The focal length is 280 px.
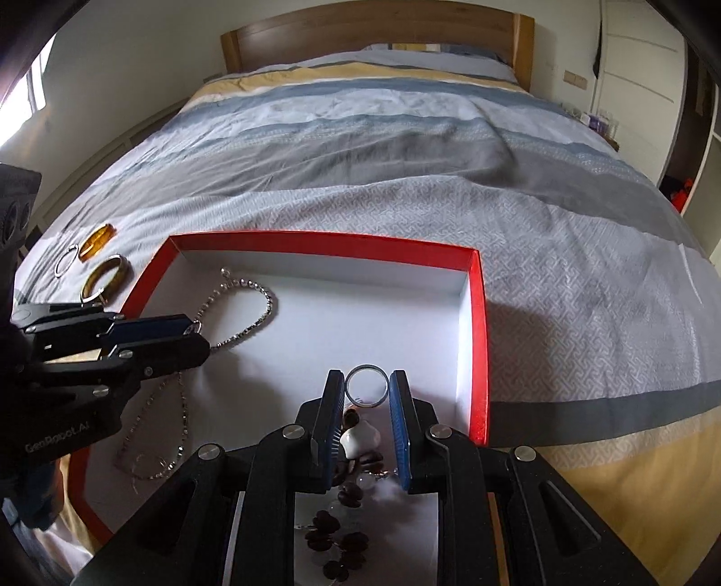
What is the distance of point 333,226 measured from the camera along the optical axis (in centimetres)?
20.1

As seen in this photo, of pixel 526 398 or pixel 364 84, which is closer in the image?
pixel 526 398

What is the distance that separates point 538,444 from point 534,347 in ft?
0.175

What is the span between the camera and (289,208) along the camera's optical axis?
218 mm

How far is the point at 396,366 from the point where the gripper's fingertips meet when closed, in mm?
17

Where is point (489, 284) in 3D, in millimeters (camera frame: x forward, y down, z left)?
(158, -14, -75)

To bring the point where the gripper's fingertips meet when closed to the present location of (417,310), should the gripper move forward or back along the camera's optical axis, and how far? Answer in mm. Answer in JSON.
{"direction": "forward", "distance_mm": 23}

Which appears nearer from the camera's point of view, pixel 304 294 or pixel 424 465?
pixel 424 465

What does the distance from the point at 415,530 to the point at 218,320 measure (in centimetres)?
16.2

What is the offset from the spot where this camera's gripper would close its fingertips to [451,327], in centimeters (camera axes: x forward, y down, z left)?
(1.5, -2.6, -4.4)

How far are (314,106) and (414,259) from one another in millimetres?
573

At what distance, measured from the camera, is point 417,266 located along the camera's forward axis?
144 mm

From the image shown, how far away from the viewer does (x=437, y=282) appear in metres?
0.148

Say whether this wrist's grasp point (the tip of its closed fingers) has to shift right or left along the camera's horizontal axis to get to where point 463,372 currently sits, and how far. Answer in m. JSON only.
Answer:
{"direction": "right", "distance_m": 0.044}

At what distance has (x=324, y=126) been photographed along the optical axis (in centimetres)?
37.0

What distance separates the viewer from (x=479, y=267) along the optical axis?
12.0cm

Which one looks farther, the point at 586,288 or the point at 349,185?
the point at 349,185

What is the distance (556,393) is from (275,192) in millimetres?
279

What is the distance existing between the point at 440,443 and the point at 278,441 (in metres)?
0.047

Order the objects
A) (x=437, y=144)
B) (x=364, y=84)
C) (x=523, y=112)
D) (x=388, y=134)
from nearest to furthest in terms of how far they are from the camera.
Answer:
(x=437, y=144), (x=388, y=134), (x=523, y=112), (x=364, y=84)

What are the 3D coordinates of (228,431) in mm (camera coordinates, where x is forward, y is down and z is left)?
(122, 65, 73)

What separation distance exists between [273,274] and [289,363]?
2.44 inches

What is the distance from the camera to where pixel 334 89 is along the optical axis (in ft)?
2.100

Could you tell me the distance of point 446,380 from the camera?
0.129m

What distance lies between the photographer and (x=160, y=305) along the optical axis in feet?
0.513

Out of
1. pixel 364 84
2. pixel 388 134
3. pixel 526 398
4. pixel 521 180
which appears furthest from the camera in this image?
pixel 364 84

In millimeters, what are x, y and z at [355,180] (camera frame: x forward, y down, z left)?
(241, -119, 10)
